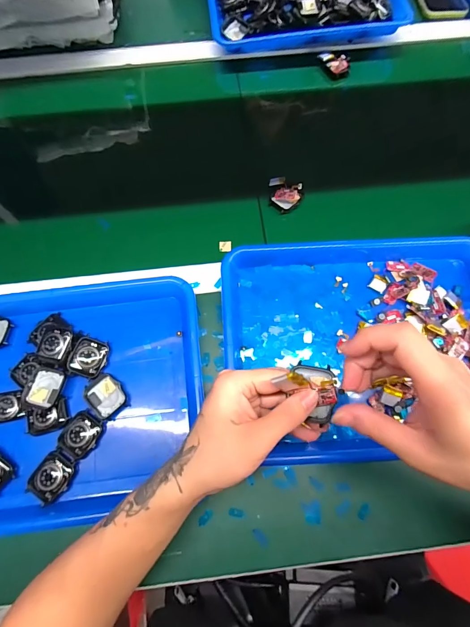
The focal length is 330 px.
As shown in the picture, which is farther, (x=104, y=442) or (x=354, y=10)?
(x=354, y=10)

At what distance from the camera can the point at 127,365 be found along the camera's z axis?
1.271 ft

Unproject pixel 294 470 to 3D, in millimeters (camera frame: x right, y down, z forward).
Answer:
(63, 168, 356)

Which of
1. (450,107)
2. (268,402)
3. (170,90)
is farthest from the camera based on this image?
(450,107)

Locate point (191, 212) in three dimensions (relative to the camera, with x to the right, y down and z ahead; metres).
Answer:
(-0.134, -0.312, 1.032)

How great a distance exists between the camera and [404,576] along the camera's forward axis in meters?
0.43

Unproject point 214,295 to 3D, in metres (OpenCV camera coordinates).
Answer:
(-0.026, -0.023, 0.425)

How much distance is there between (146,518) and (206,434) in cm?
7.6

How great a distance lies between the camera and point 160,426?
0.36 metres

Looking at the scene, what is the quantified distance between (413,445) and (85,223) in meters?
0.98

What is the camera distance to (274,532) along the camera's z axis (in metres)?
0.34

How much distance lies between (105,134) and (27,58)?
0.16 metres

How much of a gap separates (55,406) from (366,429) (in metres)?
0.32

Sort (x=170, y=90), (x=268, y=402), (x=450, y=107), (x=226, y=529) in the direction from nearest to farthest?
(x=268, y=402), (x=226, y=529), (x=170, y=90), (x=450, y=107)

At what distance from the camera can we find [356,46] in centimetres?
58.7

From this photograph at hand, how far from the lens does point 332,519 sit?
0.34 meters

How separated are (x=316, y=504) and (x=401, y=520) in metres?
0.09

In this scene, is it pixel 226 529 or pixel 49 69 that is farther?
pixel 49 69

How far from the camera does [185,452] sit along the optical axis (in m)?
0.25

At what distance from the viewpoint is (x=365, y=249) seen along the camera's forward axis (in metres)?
0.45

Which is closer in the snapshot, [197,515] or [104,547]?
[104,547]

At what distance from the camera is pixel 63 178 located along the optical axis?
86.2cm

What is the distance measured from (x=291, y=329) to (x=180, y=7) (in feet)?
2.16
